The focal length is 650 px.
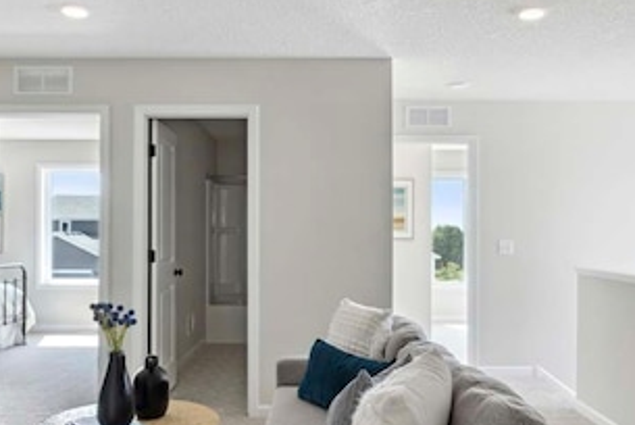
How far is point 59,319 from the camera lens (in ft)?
25.4

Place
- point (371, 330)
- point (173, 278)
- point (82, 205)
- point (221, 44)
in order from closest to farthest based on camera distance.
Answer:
1. point (371, 330)
2. point (221, 44)
3. point (173, 278)
4. point (82, 205)

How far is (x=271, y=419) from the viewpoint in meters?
2.72

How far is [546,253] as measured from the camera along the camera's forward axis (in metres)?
5.82

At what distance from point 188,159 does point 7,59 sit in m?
2.15

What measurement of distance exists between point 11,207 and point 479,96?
18.4 ft

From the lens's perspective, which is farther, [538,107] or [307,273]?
[538,107]

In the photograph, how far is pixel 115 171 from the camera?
14.3ft

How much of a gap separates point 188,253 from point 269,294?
7.33ft

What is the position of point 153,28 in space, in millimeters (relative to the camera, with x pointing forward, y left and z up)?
(3757, 955, 1062)

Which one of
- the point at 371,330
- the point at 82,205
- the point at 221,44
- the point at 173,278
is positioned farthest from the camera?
the point at 82,205

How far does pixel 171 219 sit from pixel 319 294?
1714mm

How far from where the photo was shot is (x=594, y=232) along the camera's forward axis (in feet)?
19.1

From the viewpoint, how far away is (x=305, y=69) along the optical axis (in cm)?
441

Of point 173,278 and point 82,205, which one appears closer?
point 173,278

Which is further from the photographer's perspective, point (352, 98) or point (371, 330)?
point (352, 98)

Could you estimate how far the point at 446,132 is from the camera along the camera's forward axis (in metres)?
5.84

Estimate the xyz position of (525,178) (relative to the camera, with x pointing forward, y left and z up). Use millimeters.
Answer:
(5830, -1832, 299)

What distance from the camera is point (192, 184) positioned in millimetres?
6497

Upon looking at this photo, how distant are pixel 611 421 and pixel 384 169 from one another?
2.14 m

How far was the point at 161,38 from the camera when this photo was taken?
156 inches

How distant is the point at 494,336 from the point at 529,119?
194 centimetres

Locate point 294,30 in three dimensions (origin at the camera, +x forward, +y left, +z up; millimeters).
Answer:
(3809, 139, 1056)
